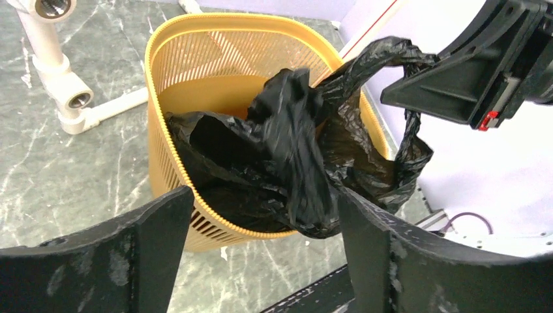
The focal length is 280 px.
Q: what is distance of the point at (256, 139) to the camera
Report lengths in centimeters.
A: 23.8 centimeters
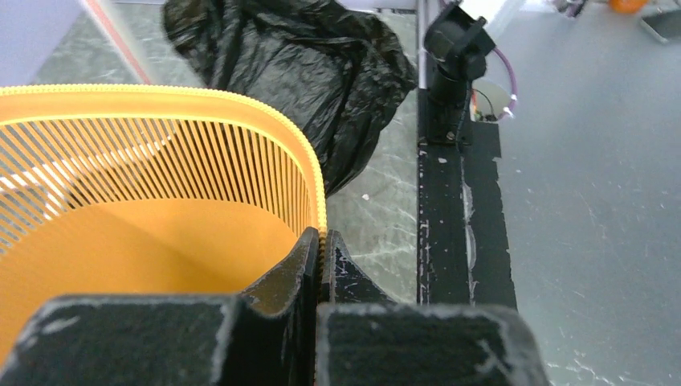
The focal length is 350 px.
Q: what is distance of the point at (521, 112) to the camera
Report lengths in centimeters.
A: 56.0 centimeters
